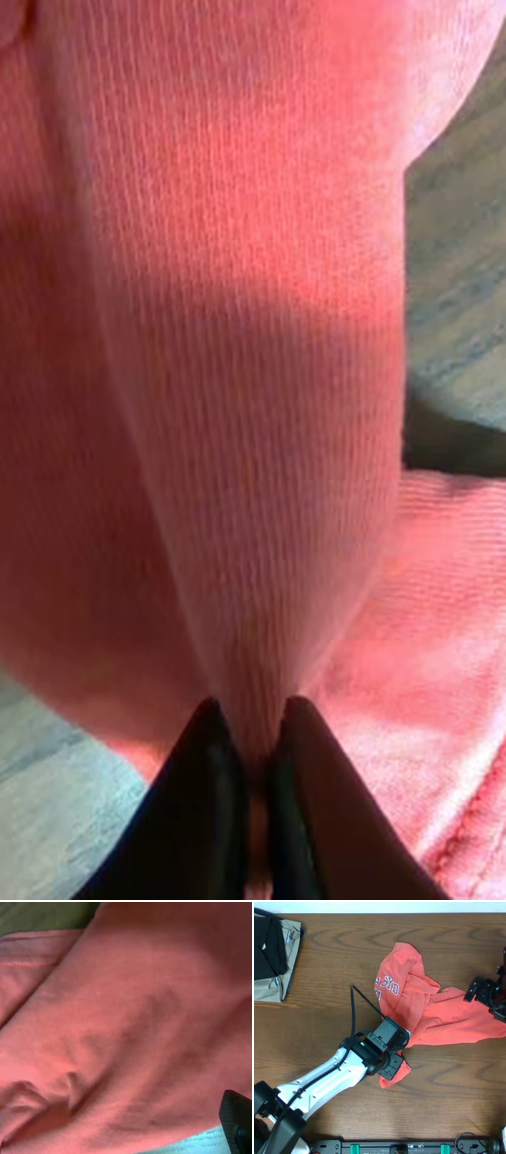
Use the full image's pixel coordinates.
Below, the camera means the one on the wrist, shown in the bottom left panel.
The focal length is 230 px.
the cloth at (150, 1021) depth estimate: 15.8 centimetres
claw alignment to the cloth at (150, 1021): 3.1 centimetres right, 0.9 centimetres up
